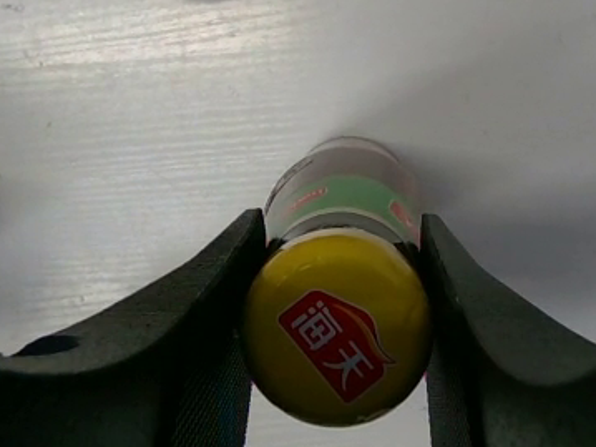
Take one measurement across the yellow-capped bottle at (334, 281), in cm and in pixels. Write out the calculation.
Actual size ~ 2.8 cm
Endpoints: (254, 281), (419, 281)
Apparent size = 419 - 254 = 165 px
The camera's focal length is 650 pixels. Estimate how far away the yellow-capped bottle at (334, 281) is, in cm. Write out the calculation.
Depth = focal length * actual size / apparent size = 650 * 2.8 / 165 = 11.0 cm
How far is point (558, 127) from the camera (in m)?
0.294
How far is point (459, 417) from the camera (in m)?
0.082
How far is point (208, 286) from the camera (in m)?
0.098
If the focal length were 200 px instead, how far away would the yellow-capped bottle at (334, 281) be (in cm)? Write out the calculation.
Depth = focal length * actual size / apparent size = 200 * 2.8 / 165 = 3.4 cm
